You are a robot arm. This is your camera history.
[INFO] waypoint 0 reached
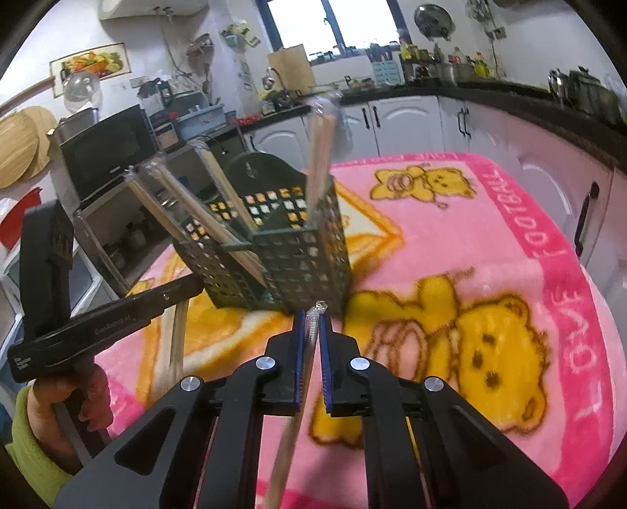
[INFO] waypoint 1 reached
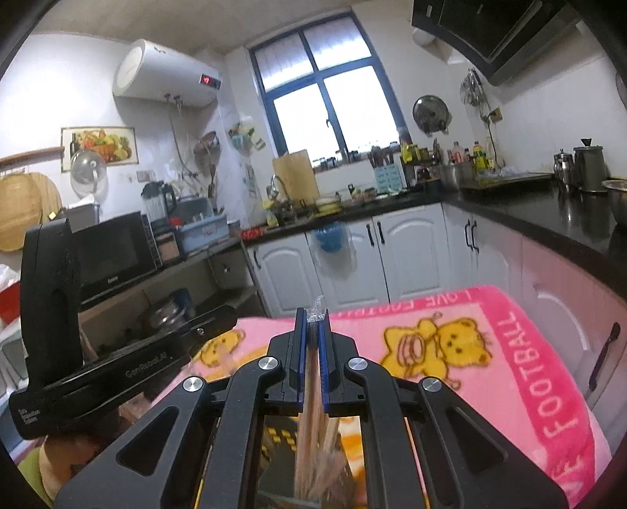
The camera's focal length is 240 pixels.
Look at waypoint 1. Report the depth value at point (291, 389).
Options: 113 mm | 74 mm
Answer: 74 mm
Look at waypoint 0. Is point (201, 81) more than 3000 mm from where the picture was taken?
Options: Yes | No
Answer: No
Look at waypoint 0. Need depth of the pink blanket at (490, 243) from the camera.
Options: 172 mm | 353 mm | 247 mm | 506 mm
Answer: 247 mm
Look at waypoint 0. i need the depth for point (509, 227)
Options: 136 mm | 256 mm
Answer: 256 mm
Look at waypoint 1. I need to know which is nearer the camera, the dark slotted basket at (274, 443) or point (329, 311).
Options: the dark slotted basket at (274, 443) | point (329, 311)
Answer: the dark slotted basket at (274, 443)
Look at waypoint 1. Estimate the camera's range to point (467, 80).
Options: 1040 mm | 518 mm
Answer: 1040 mm
